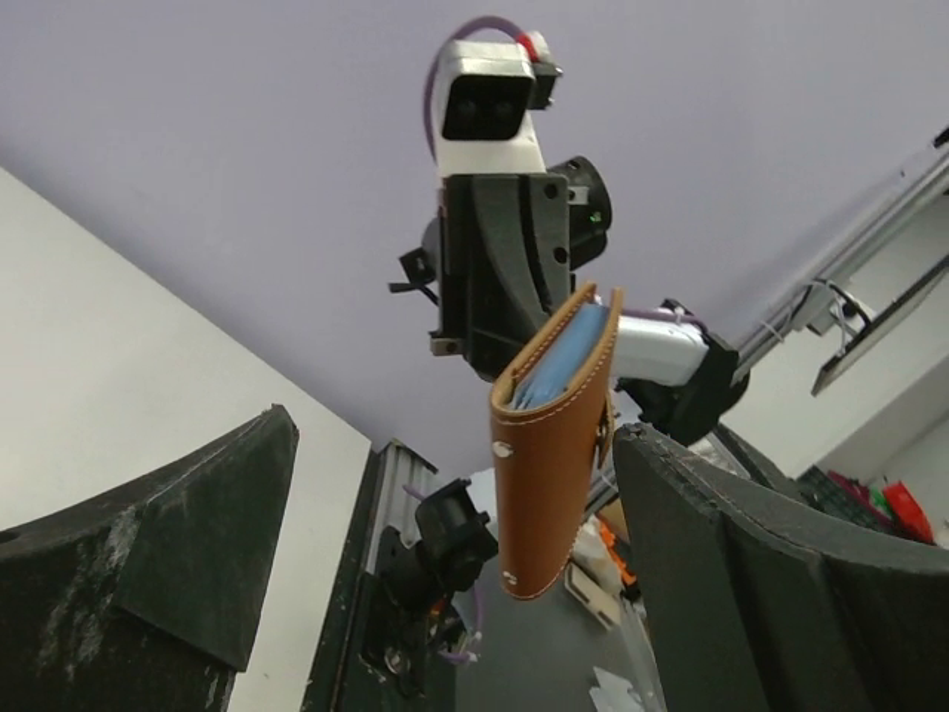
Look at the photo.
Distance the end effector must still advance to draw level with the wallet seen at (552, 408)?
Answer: 0.013 m.
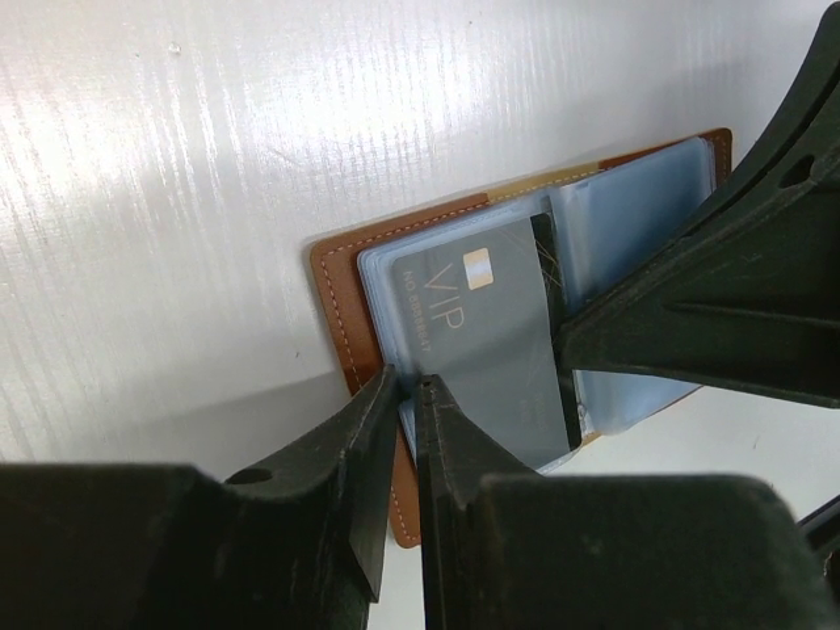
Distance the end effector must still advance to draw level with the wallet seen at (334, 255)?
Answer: 0.024 m.
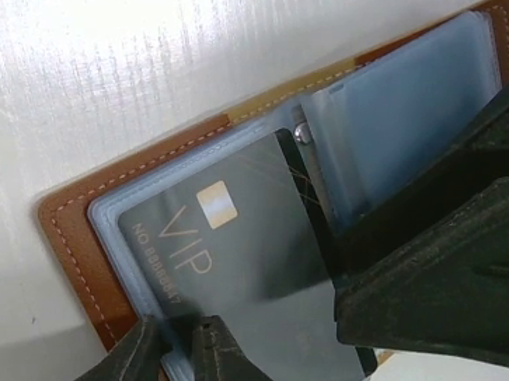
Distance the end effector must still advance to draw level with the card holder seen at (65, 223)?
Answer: 0.015 m.
